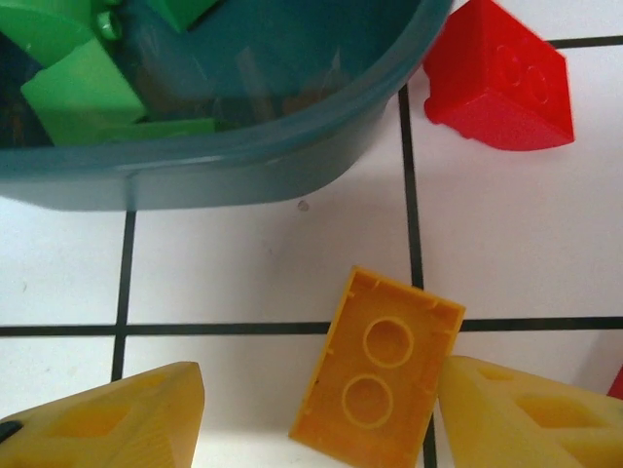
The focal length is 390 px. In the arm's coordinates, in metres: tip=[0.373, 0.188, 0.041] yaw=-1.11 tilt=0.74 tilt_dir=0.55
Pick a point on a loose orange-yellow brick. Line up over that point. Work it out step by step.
Loose orange-yellow brick: at (380, 374)
Where the gripper would land: (326, 372)
Gap right in the image ≈ 0.016 m
Gap up in the image ≈ -0.001 m
Image right, in the arm's axes = (cos(yaw), sin(yaw)) = (cos(-1.11), sin(-1.11)) = (0.445, -0.896)
Image up, in the arm's axes = (-sin(yaw), cos(yaw)) = (0.896, 0.445)
Move = gap right × image right + gap up × image up = 0.016 × (0.445, -0.896) + (-0.001) × (0.896, 0.445) = (0.006, -0.015) m
Target = tip + move = (0.373, 0.188) + (0.006, -0.015) = (0.379, 0.173) m
Distance to move = √(0.006² + (-0.015)²) = 0.016 m
Already lined up (within 0.02 m)? 0.016 < 0.02, so yes
